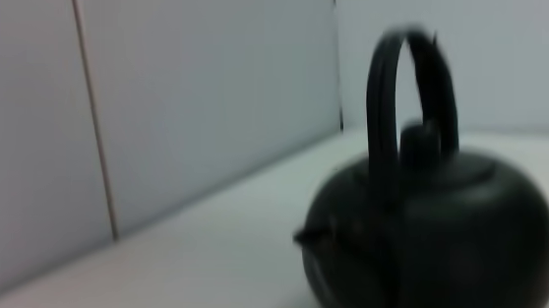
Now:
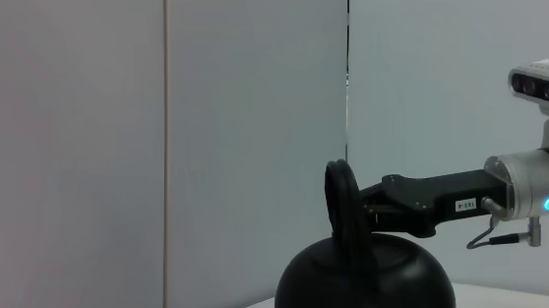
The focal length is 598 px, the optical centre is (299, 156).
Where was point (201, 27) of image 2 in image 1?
out of view
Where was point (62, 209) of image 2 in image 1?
out of view
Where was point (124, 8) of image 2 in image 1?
out of view
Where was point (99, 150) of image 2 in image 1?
out of view
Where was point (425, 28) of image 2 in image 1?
out of view
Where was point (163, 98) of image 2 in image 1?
out of view
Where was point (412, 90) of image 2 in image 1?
out of view
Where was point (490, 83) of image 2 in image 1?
out of view
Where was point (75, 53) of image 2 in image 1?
out of view
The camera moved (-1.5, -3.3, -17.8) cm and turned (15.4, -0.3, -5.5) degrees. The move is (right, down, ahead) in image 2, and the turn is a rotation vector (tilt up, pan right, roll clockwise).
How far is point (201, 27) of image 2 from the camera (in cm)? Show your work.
Same point in image 1: out of view, so can't triangulate
Depth ≈ 67.5 cm
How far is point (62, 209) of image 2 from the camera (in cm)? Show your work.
Same point in image 1: out of view, so can't triangulate
Depth ≈ 53.5 cm
